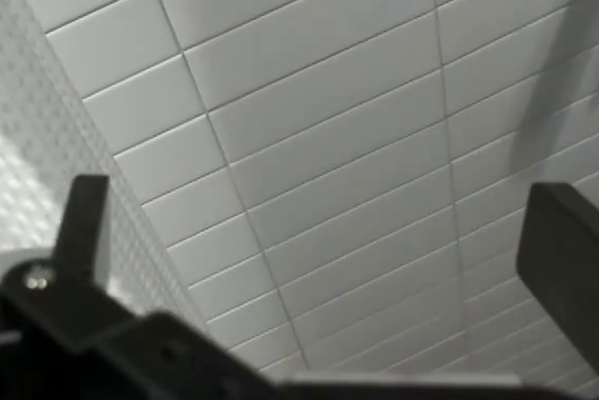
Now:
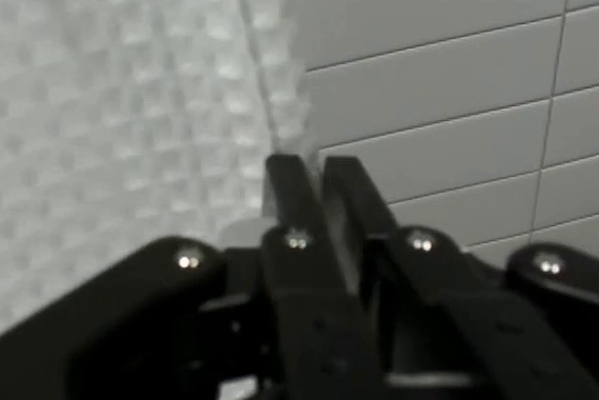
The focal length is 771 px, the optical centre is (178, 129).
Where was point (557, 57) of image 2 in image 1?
out of view
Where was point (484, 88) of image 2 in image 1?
out of view
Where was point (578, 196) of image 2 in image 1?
[477, 25]
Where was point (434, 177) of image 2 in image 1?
[341, 35]
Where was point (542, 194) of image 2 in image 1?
[444, 30]
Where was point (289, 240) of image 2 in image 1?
on the gripper
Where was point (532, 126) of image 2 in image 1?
out of view
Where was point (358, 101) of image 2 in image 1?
out of view
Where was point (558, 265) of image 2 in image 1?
on the gripper
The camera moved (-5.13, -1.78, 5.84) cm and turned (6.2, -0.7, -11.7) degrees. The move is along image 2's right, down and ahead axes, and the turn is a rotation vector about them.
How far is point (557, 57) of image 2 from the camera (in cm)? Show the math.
In image 1: out of view, so can't triangulate
Estimated depth ~ 58.4 cm
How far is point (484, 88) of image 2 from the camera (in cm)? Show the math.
In image 1: out of view, so can't triangulate
Estimated depth ~ 59.4 cm
